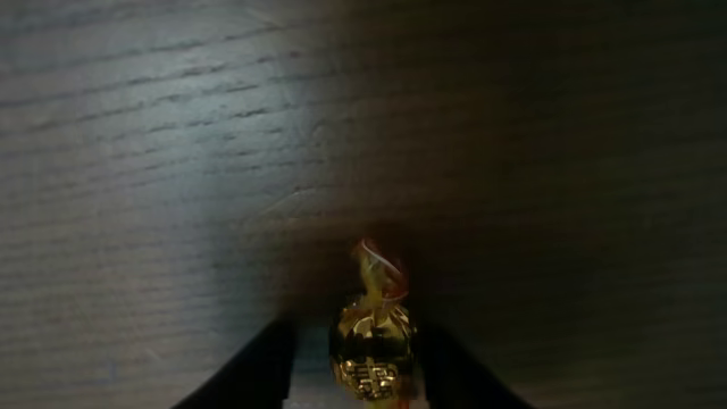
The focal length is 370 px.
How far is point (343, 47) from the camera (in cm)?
7.4
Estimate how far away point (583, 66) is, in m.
0.08
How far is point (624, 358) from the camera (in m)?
0.10
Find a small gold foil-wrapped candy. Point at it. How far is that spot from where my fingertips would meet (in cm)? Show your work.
Where the fingertips would meet: pixel (362, 322), depth ≈ 9.9 cm
Small gold foil-wrapped candy: pixel (372, 330), depth ≈ 8.0 cm
Ahead = object depth - fingertip depth = 8.0 - 9.9 = -1.9 cm
Right of the fingertips ≈ 0.2 cm
Down from the fingertips ≈ -0.4 cm
Distance = √(ahead² + right² + down²) = √((-1.9)² + 0.2² + (-0.4)²) = 2.0 cm
